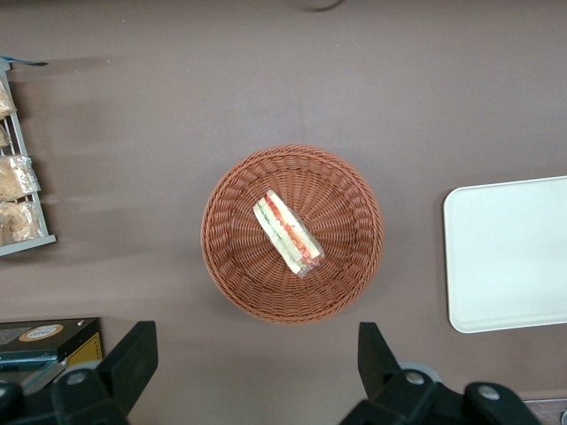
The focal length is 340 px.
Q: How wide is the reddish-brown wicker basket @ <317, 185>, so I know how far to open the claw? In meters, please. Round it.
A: 0.29 m
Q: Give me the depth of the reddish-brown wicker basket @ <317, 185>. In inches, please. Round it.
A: 23 in
